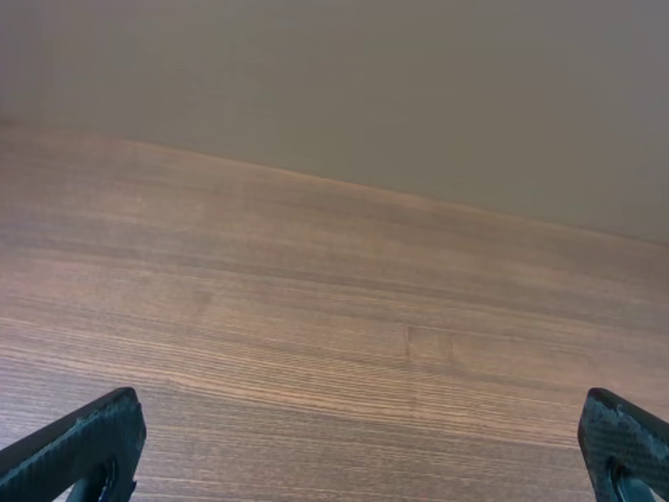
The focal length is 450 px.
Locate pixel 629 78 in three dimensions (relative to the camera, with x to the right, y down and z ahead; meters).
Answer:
(0.350, -0.205, 0.510)

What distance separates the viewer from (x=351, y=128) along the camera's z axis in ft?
1.87

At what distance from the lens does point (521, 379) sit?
345 mm

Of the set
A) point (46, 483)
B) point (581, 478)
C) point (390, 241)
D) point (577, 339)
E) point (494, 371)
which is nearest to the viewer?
point (46, 483)

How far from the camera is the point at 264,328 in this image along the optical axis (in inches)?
13.67

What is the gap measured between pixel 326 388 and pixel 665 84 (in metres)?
0.54

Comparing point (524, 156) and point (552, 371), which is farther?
point (524, 156)

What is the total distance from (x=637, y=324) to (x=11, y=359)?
0.53 metres

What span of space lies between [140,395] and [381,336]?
176 millimetres

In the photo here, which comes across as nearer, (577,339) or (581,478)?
(581,478)

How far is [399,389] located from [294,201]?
28.1 centimetres

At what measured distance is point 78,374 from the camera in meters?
0.29

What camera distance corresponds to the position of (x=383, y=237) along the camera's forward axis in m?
0.50

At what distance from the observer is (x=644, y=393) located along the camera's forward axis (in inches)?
13.93

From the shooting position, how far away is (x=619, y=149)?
1.830 ft

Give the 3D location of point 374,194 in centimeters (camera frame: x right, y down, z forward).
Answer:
(5.2, -7.3, 58.6)

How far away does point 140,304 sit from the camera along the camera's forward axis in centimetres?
34.8

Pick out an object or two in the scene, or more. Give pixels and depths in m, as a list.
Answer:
- plain wall (478, 84): 0.528 m
